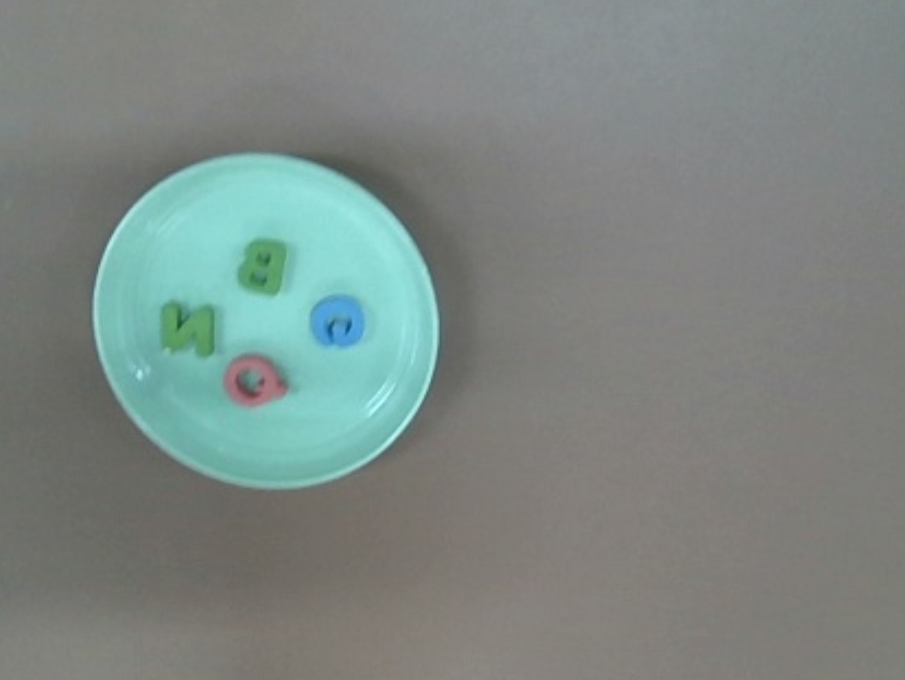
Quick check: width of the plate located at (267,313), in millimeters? about 198 millimeters
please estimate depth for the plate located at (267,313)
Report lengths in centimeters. about 50.7 centimeters
